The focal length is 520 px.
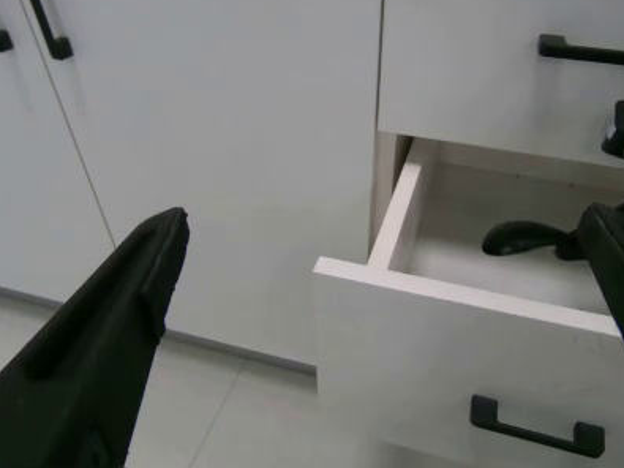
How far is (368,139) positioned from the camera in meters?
0.535

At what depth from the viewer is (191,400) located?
862 mm

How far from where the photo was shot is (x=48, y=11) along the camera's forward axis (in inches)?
22.00

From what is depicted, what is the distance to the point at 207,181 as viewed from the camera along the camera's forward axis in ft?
2.083

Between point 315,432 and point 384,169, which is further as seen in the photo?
point 315,432

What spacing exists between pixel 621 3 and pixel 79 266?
0.767m

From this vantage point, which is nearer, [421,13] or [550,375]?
[550,375]

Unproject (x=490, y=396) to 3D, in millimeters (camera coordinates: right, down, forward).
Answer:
(142, 129, 401)

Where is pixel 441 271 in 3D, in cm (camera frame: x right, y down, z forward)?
(15.6, 4.5, 61.6)

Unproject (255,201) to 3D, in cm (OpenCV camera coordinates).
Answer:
(-6.8, -3.8, 63.2)

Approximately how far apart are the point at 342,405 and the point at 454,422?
10.2 centimetres

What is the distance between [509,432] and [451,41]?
13.09 inches

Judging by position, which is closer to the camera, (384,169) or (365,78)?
(365,78)

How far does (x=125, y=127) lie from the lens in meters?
0.623

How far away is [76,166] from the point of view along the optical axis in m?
0.689

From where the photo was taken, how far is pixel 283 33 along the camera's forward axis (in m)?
0.497

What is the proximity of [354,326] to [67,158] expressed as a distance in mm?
477

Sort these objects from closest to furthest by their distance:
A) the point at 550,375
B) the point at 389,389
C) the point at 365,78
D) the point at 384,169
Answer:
the point at 550,375, the point at 389,389, the point at 365,78, the point at 384,169

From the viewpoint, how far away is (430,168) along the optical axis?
627mm

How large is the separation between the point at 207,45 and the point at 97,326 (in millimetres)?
484

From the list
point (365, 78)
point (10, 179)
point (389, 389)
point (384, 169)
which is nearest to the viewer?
point (389, 389)

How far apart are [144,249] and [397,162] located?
18.51 inches

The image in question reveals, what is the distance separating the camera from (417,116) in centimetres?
50.3
